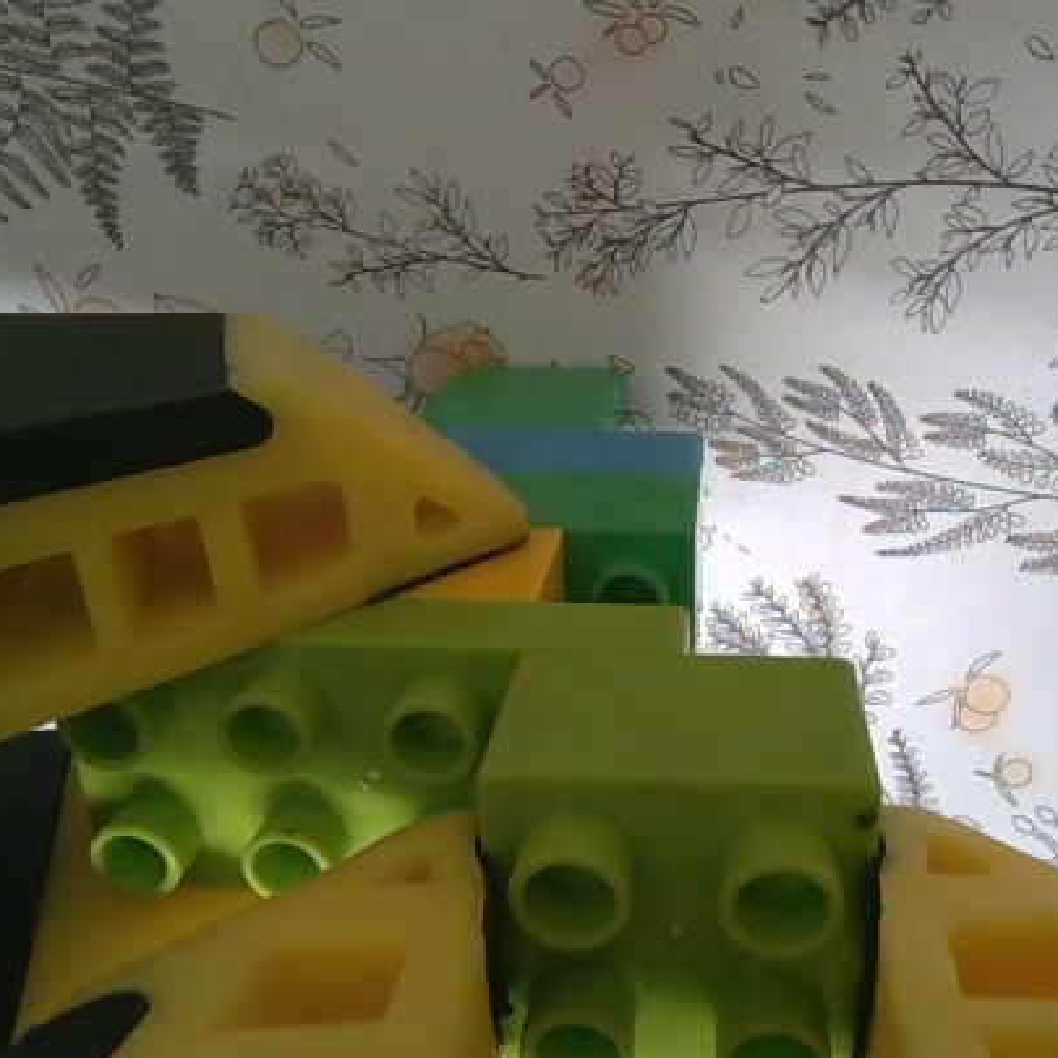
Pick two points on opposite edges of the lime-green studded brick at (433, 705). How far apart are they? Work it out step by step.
True size: about 6.3 cm
Opposite edges: (95, 834), (684, 611)
Apparent size = sqrt((684 - 95)^2 + (834 - 611)^2) = 630 px
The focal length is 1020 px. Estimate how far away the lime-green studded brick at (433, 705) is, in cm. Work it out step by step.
Distance = focal length * true size / apparent size = 1020 * 6.3 / 630 = 10.2 cm
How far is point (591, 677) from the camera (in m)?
0.092
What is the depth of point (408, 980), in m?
0.066
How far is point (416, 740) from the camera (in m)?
0.100
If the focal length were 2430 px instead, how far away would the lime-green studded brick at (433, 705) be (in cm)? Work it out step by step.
Distance = focal length * true size / apparent size = 2430 * 6.3 / 630 = 24.3 cm
